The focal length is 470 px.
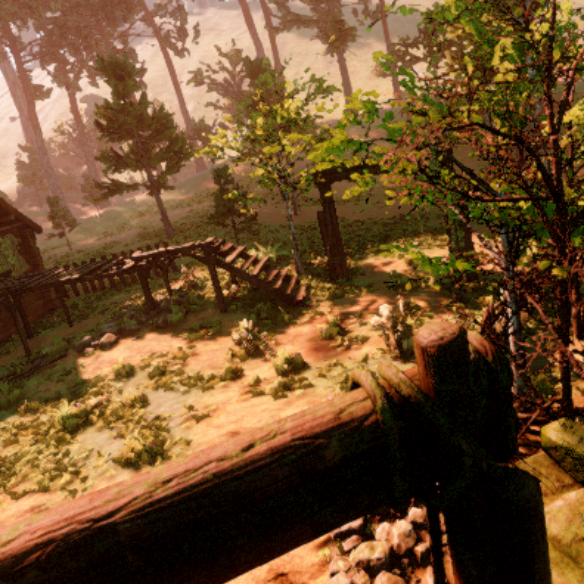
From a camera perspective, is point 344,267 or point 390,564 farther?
point 344,267

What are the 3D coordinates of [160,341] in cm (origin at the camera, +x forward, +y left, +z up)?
(1252, 333, -121)

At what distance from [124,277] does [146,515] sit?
64.2ft

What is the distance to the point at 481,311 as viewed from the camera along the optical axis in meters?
10.4

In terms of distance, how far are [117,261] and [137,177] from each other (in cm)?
4461

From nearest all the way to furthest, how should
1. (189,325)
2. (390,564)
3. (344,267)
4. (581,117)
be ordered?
(390,564)
(581,117)
(189,325)
(344,267)

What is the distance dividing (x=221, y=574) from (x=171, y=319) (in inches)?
477

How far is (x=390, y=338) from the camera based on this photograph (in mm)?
9560

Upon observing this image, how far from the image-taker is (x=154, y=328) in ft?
43.6

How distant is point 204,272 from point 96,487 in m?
10.6

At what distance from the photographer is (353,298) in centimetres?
1316

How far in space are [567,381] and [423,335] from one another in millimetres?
3401

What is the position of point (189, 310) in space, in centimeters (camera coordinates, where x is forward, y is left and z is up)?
(1377, 286, -47)

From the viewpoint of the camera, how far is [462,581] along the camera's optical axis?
176cm

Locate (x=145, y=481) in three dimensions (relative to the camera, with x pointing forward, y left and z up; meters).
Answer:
(1.48, 0.43, -0.55)

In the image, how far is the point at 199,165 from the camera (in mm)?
47023

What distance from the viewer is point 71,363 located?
1245 cm

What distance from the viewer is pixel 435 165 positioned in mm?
11556

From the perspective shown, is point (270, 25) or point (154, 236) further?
point (270, 25)

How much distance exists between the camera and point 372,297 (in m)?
13.0

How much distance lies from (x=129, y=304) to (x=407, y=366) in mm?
10962

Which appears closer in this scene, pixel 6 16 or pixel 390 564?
pixel 390 564

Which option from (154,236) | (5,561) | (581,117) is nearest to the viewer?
(5,561)
